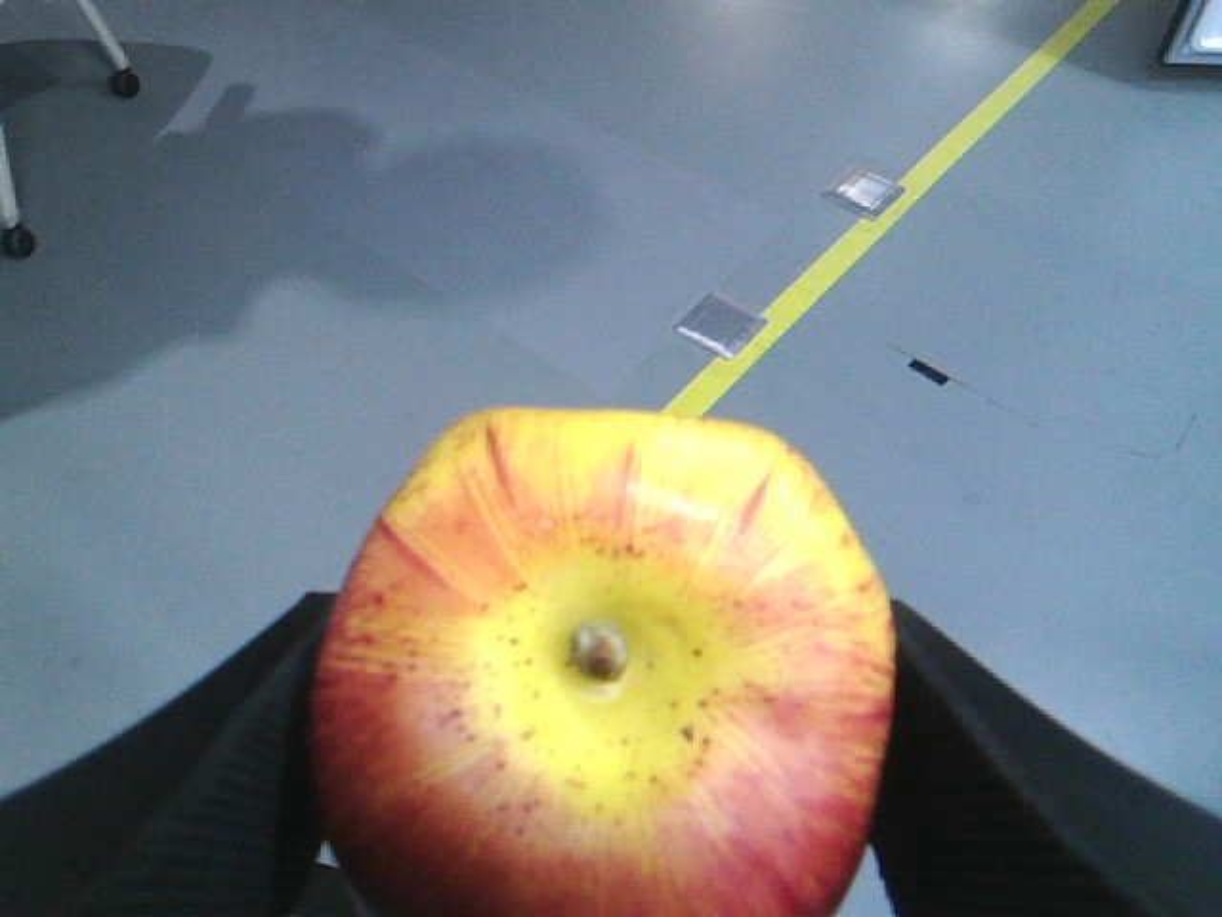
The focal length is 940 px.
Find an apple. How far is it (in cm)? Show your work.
Pixel: (604, 686)
Opposite edges: (319, 662), (892, 662)
Size in the image = 892 − 319 = 573 px
Physical size ≈ 6.4 cm
Depth = focal length × physical size / size in the image = 940 × 6.4 / 573 = 10.5 cm
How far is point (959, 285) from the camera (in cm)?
163.9
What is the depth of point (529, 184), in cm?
185.5
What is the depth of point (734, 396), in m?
1.504
